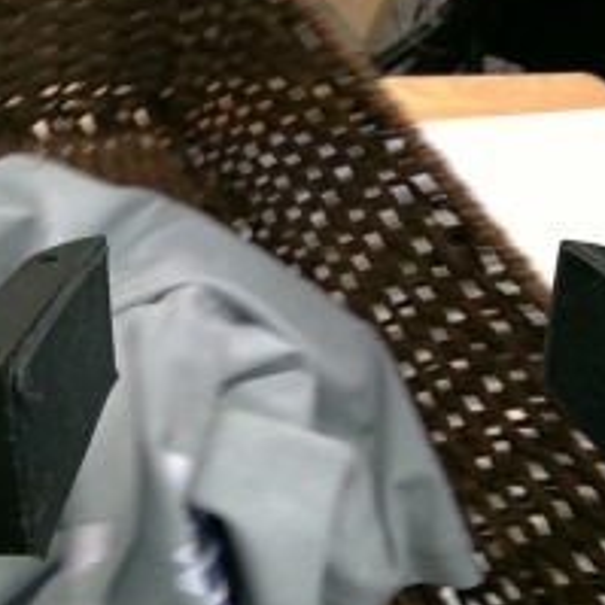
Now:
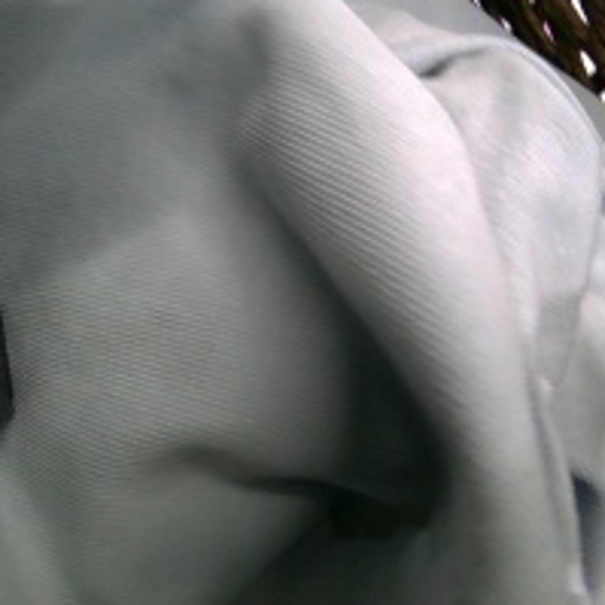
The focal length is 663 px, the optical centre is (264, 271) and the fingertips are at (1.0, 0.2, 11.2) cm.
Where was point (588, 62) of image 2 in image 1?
[322, 273]
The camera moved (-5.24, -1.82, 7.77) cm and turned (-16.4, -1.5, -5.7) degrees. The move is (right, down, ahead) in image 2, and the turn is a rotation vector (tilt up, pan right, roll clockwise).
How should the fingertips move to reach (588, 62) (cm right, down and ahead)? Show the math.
Match in image 1: (322, 273)
Lens distortion: small
With the camera's turn undone = (322, 273) rotated by (16.4, 1.5, 5.7) degrees = (352, 85)
Disparity in x = 352 - 588 = -236 px
Pixels from centre = 352 - 264 = 88 px
Depth = (focal length * move right - pixels from centre * move ahead) / disparity = (663 * (-5.24) - 88 * 7.77) / (-236) = (-3474.12 - 683.76) / (-236) = -4157.88 / (-236) = 17.6 cm
Right of the camera = (x - centre x) * depth / focal length = (588 - 264) * 17.6 / 663 = 8.6 cm
Down from the camera = (y - centre y) * depth / focal length = (62 - 271) * 17.6 / 663 = -5.5 cm
From the fingertips = (right, down, depth) - fingertips = (8.6, -5.5, 17.6) - (1.0, 0.2, 11.2) = (7.6, -5.7, 6.4) cm
Would closing now pinch that exact spot? no
